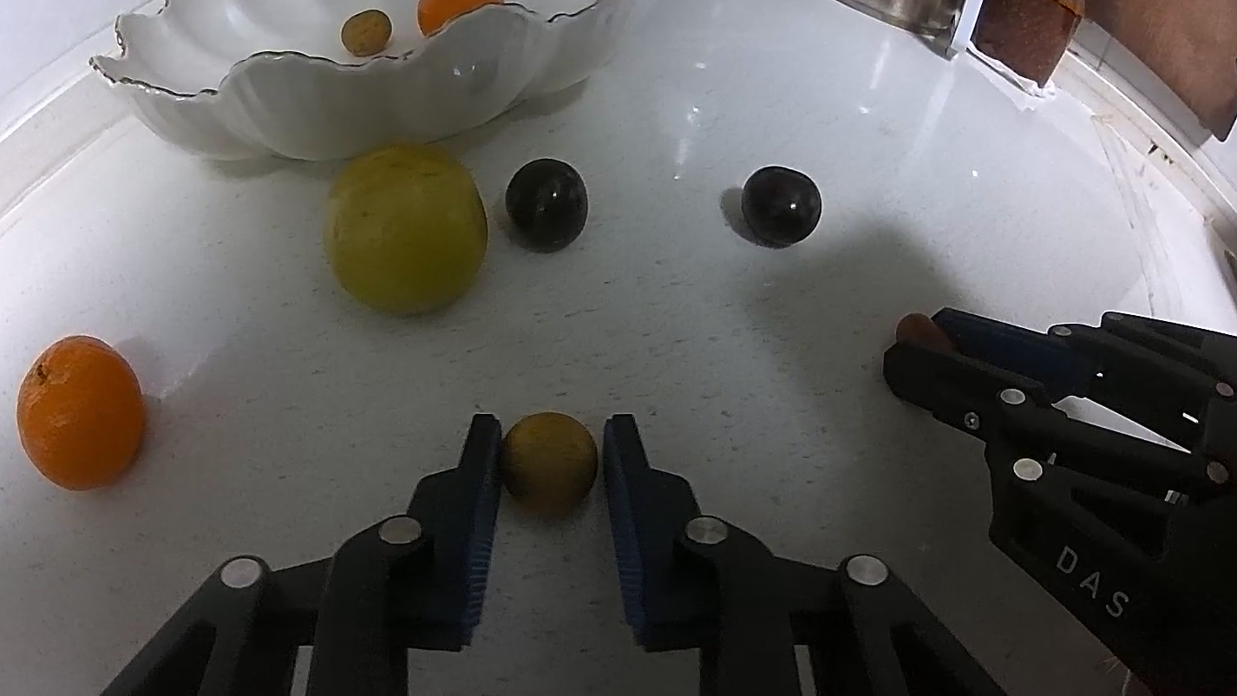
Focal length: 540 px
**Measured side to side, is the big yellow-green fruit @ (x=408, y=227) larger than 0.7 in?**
Yes

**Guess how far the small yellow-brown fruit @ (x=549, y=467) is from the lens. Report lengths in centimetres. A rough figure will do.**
About 11 cm

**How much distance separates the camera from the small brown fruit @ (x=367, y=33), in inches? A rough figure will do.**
About 9 in

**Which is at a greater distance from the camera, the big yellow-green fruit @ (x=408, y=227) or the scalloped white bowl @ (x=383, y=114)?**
The scalloped white bowl

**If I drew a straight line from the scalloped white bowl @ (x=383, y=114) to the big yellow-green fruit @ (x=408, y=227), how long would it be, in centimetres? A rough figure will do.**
About 5 cm

